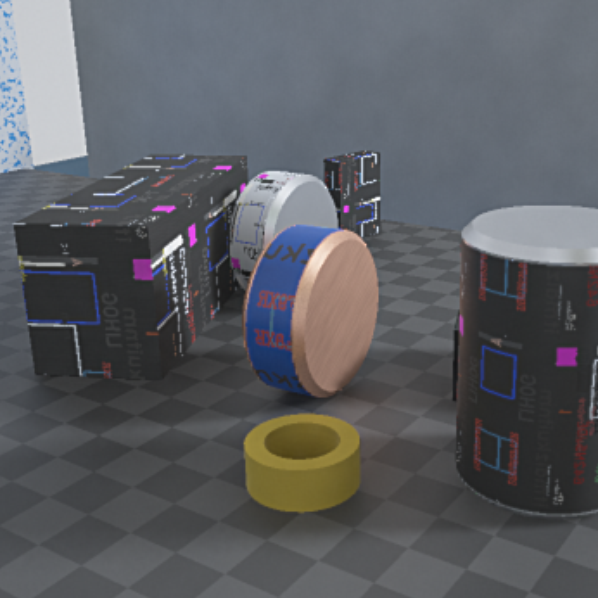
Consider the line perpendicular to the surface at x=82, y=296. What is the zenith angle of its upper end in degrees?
90
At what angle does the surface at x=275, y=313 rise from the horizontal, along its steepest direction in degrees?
73
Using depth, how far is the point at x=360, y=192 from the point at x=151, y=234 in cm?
29.9
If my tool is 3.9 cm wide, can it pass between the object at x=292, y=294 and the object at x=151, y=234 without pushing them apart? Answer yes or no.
Yes
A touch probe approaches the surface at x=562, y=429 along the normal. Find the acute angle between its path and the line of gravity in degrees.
90
